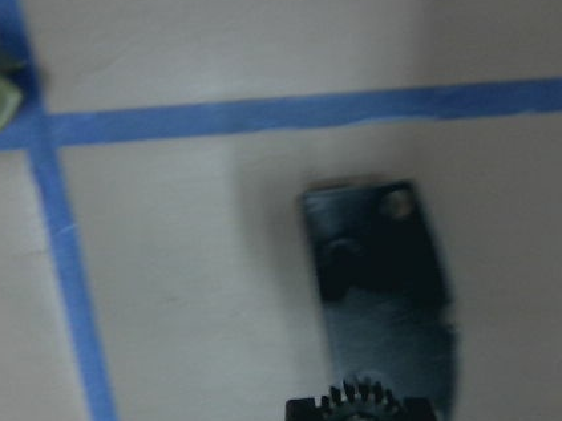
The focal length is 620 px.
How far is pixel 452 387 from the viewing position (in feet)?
0.644

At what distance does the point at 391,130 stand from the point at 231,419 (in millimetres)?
109

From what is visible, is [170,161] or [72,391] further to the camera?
[72,391]

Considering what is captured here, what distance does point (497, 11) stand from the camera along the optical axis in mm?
161

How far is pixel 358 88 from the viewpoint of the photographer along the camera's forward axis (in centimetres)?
16.9

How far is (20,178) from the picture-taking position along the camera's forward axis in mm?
183

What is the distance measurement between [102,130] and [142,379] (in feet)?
0.268

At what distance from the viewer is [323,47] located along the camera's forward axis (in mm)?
167

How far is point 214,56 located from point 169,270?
6.6 cm

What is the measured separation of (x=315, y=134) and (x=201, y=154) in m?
0.033

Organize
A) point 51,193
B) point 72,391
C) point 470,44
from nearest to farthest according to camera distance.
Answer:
point 470,44, point 51,193, point 72,391

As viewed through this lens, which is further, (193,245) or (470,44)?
(193,245)

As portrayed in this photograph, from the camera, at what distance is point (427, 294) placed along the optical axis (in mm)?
185

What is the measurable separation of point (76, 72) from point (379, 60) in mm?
83

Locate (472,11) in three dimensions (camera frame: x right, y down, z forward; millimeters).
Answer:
(51, -53, 162)

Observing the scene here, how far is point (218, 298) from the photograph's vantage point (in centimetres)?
19.2

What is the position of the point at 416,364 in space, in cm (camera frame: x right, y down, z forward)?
(4.3, 4.9, 19.3)

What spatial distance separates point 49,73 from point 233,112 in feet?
0.168

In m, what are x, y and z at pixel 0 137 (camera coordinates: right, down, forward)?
(-0.080, -0.021, 0.180)

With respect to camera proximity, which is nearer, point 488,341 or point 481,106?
point 481,106

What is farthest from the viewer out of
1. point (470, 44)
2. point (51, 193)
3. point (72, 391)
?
point (72, 391)

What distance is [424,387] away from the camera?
0.641 feet

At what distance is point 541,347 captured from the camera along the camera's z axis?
0.629 feet
